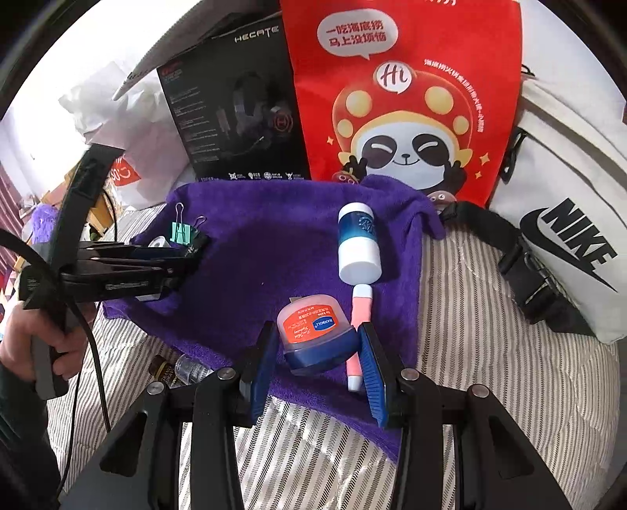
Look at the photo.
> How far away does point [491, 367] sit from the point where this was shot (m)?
0.15 m from the camera.
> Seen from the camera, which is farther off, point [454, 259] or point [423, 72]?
My answer is point [454, 259].
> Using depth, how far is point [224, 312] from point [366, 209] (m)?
About 0.17 m, straight-line.
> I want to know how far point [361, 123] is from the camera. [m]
Roughly 0.21 m.
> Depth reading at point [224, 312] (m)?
About 0.21 m.
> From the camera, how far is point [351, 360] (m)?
It's 0.16 m away.
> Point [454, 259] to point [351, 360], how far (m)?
Around 0.15 m.
